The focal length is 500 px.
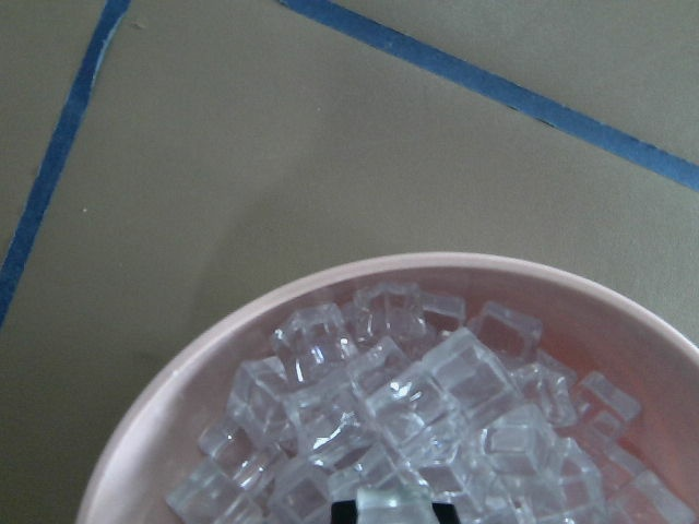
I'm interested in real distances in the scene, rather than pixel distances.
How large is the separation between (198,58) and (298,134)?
0.179ft

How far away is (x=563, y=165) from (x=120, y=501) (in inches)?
8.35

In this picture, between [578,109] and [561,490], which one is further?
[578,109]

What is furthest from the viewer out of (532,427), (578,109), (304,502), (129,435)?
(578,109)

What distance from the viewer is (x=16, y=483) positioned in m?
0.235

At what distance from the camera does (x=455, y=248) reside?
0.747 ft

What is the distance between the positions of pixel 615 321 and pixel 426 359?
5.7 centimetres

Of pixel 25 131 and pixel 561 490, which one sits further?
pixel 25 131

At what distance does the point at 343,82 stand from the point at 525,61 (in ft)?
0.264

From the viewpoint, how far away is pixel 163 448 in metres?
0.164

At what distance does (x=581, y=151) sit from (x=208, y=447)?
0.652ft

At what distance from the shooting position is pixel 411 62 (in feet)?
0.725

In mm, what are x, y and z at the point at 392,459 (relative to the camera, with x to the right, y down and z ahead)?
(13, 63, 161)

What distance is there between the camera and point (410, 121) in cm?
22.3

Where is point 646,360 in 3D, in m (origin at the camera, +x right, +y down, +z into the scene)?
(0.089, 0.030, 0.152)

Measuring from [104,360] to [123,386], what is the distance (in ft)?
0.049

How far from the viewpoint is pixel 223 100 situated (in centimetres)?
22.2

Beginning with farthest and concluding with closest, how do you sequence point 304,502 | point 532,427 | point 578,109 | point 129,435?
point 578,109 → point 304,502 → point 532,427 → point 129,435

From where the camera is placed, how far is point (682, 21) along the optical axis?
0.722ft

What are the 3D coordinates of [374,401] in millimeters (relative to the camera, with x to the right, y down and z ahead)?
(7, 45, 160)

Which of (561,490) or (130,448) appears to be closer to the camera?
(130,448)

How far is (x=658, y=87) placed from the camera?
0.222 metres

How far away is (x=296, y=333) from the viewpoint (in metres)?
0.178
